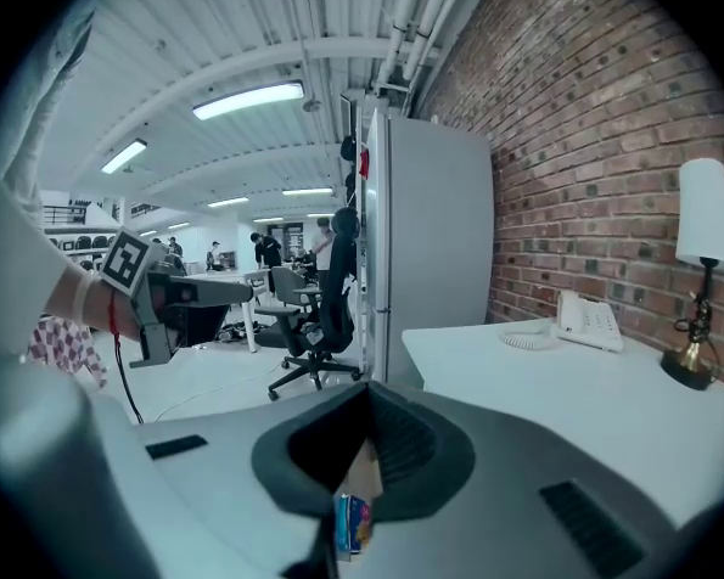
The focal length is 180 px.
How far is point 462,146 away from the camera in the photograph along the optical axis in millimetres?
617

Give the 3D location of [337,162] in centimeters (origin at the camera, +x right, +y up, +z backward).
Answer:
(-46.3, 236.3, -302.4)

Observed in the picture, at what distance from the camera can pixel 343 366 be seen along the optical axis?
1.26m

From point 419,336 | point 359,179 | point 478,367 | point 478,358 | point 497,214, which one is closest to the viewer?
point 478,367

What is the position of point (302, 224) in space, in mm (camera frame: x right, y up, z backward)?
(-1268, 1384, -3706)

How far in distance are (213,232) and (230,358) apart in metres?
3.67

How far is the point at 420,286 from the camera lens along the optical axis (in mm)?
714

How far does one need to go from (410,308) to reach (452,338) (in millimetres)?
390

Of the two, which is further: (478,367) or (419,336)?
(419,336)

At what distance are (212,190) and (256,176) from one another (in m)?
1.24

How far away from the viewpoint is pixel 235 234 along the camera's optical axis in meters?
3.63

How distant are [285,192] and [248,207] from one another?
0.91m

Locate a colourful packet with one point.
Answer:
(352, 523)

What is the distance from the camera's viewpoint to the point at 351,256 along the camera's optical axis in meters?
1.07

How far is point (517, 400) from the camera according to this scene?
0.16m

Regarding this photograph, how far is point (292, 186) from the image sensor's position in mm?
3525

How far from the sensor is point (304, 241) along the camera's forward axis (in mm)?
3768

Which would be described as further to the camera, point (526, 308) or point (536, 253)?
point (526, 308)
